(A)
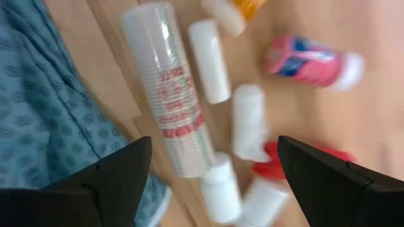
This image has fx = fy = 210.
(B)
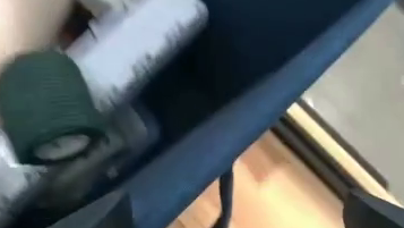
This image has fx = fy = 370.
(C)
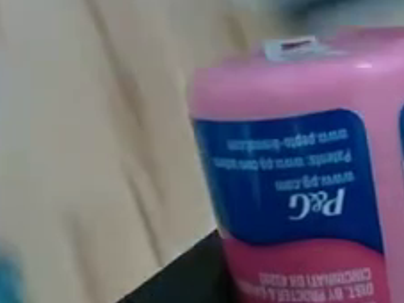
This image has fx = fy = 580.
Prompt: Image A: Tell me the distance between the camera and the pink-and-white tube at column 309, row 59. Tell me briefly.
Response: Close to 0.181m.

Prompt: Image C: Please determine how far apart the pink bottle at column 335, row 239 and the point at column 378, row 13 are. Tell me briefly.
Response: Approximately 0.227m.

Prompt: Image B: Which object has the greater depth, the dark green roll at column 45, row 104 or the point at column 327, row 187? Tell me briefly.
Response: Looks like the point at column 327, row 187.

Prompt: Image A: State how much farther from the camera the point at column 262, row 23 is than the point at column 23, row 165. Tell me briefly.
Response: The point at column 262, row 23 is farther by 0.041m.

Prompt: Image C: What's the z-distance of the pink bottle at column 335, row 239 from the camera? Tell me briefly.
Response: It's 0.072m away.

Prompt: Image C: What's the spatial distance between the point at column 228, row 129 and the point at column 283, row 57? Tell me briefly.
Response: 0.012m or so.

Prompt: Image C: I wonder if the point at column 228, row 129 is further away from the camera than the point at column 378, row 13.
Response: no

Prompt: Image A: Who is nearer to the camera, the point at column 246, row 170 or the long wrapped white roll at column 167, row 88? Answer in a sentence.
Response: The long wrapped white roll at column 167, row 88 is in front.

